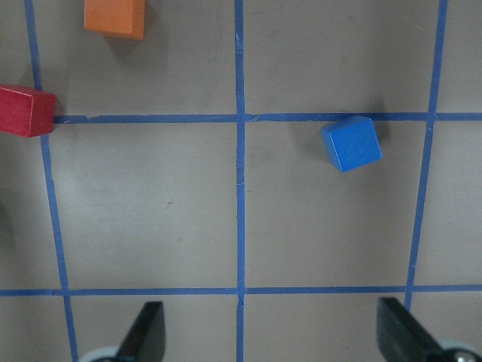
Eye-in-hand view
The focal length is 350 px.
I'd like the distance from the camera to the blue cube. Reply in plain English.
Roughly 39.1 cm from the viewpoint.
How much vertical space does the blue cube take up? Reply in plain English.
Its top is 5.1 cm up.
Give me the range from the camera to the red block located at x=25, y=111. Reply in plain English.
The camera is 38.3 cm from the red block located at x=25, y=111.
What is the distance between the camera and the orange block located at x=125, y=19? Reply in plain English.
36.0 cm, roughly.
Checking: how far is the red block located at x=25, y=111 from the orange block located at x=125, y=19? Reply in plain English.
It comes to 15.1 cm.
